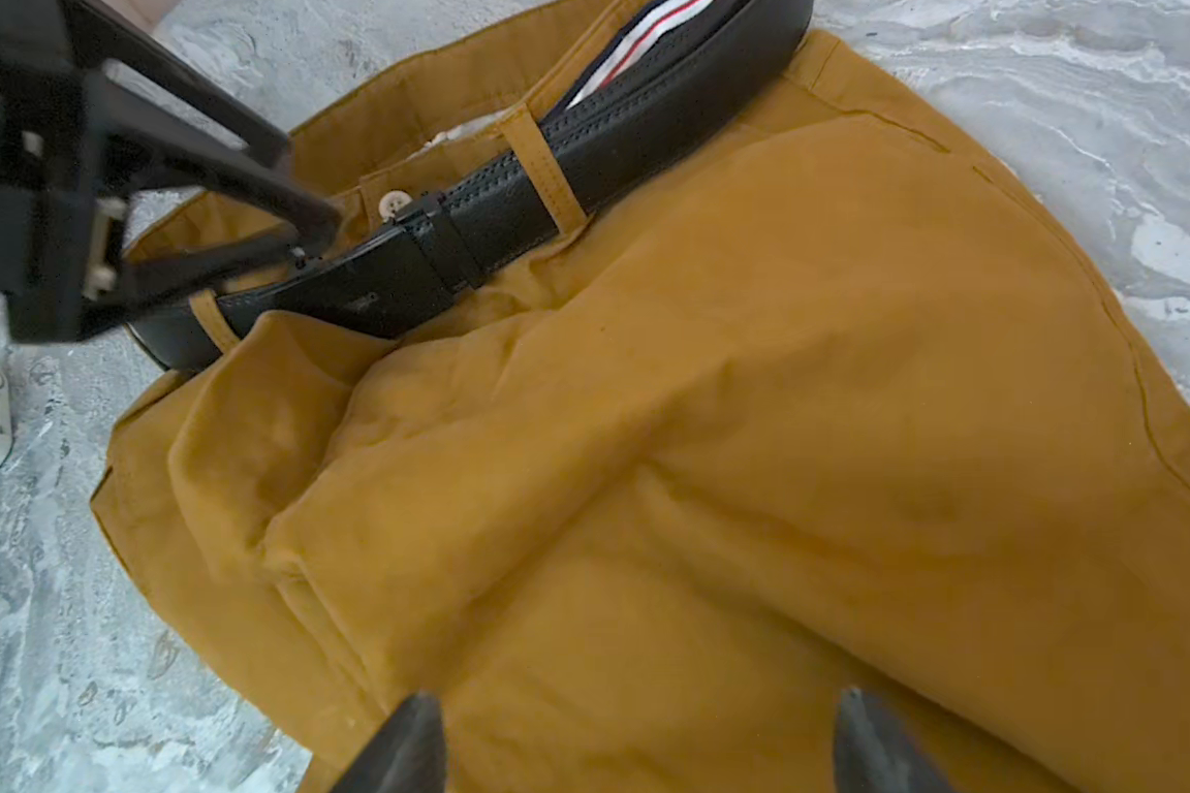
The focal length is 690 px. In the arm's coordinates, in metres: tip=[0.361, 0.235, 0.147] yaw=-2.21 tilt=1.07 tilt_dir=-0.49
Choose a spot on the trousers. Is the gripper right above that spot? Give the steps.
Trousers: at (819, 426)
Spot straight below the gripper: (756, 781)
Gap right in the picture ≈ 0.029 m
Gap up in the picture ≈ 0.082 m
Picture right, in the arm's axes = (cos(yaw), sin(yaw)) = (cos(-2.21), sin(-2.21)) = (-0.597, -0.803)
Picture up, in the arm's axes = (-sin(yaw), cos(yaw)) = (0.803, -0.597)
Move = gap right × picture right + gap up × picture up = 0.029 × (-0.597, -0.803) + 0.082 × (0.803, -0.597) = (0.049, -0.072) m
Goal = tip + move = (0.361, 0.235) + (0.049, -0.072) = (0.410, 0.163) m
Length of the move = √(0.049² + (-0.072)²) = 0.087 m
Lined up (within 0.02 m)? 0.087 ≥ 0.02, so no
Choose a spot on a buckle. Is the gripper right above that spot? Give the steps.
Buckle: at (370, 277)
Spot straight below the gripper: (756, 781)
Gap right in the picture ≈ -0.136 m
Gap up in the picture ≈ 0.162 m
Picture right, in the arm's axes = (cos(yaw), sin(yaw)) = (cos(-2.21), sin(-2.21)) = (-0.597, -0.803)
Picture up, in the arm's axes = (-sin(yaw), cos(yaw)) = (0.803, -0.597)
Move = gap right × picture right + gap up × picture up = -0.136 × (-0.597, -0.803) + 0.162 × (0.803, -0.597) = (0.211, 0.012) m
Goal = tip + move = (0.361, 0.235) + (0.211, 0.012) = (0.572, 0.247) m
Length of the move = √(0.211² + 0.012²) = 0.211 m
Lined up (within 0.02 m)? 0.211 ≥ 0.02, so no
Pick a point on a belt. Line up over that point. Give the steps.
Belt: at (659, 83)
Spot straight below the gripper: (756, 781)
Gap right in the picture ≈ -0.013 m
Gap up in the picture ≈ 0.213 m
Picture right, in the arm's axes = (cos(yaw), sin(yaw)) = (cos(-2.21), sin(-2.21)) = (-0.597, -0.803)
Picture up, in the arm's axes = (-sin(yaw), cos(yaw)) = (0.803, -0.597)
Move = gap right × picture right + gap up × picture up = -0.013 × (-0.597, -0.803) + 0.213 × (0.803, -0.597) = (0.179, -0.117) m
Goal = tip + move = (0.361, 0.235) + (0.179, -0.117) = (0.540, 0.118) m
Length of the move = √(0.179² + (-0.117)²) = 0.214 m
Lined up already (within 0.02 m)? 0.214 ≥ 0.02, so no
